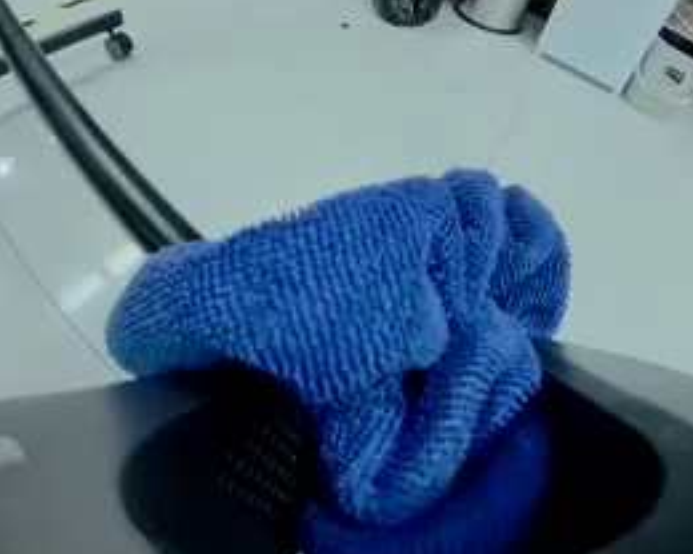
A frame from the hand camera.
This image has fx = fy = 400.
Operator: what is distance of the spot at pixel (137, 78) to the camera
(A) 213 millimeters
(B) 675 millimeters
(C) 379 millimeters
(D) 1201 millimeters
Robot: B
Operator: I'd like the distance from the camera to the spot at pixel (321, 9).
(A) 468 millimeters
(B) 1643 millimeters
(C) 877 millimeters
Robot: C
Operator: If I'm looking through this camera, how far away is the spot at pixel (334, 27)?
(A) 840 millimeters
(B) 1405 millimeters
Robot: A
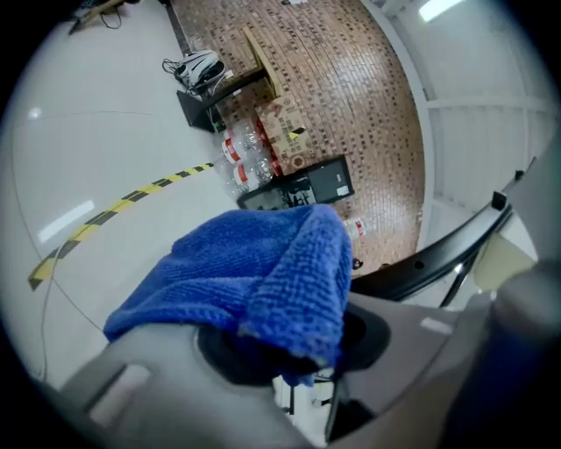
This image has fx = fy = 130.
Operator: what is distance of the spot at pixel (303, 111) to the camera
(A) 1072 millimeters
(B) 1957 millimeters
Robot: A
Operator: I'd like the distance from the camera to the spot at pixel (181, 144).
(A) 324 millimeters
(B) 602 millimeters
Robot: B
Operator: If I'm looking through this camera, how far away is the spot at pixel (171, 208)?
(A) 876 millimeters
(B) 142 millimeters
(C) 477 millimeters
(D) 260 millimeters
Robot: C
